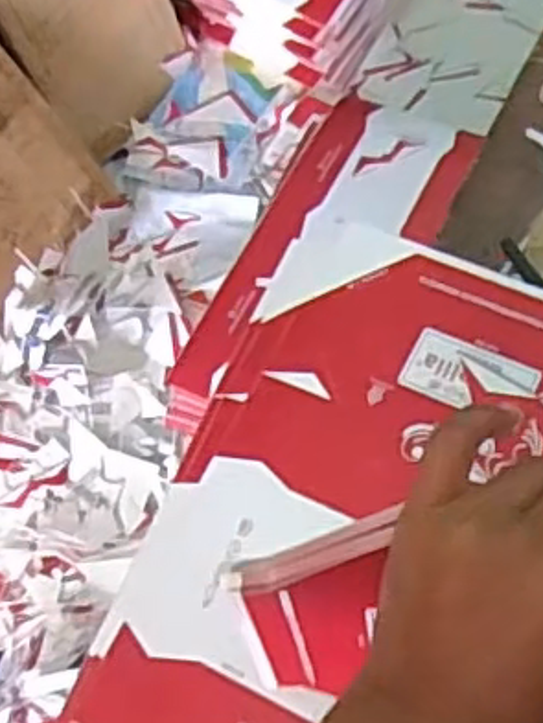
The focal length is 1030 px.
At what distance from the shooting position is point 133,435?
5.096 feet

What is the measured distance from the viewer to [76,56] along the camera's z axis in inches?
65.73

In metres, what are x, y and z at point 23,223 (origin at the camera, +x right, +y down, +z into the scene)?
(-0.383, -0.215, 1.617)

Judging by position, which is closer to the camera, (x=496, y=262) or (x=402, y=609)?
(x=402, y=609)

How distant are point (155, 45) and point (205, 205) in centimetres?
30.7

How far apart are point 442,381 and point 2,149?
41.68 inches

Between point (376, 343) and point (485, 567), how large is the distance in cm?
37.6

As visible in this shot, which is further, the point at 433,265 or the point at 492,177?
the point at 492,177

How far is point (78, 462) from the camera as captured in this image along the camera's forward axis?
5.026 feet

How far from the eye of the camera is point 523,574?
0.35 metres

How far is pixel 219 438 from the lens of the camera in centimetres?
71.8

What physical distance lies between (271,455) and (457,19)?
144.1cm

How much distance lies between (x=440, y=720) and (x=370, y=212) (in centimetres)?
115.4

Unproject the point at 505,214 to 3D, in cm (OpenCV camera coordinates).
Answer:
(19.5, -12.3, 84.3)

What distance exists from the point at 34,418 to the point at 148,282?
0.28 m

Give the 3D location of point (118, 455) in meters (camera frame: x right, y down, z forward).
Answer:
(-0.223, 0.137, 1.539)

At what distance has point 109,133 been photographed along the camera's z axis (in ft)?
5.84

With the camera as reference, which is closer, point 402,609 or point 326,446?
point 402,609

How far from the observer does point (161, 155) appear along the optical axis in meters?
1.82

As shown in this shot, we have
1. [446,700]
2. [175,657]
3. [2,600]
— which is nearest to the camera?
[446,700]

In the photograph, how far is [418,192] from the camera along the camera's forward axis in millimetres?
1471

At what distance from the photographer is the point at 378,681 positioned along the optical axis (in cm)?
36.4

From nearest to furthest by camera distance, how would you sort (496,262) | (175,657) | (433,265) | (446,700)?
(446,700) → (175,657) → (433,265) → (496,262)
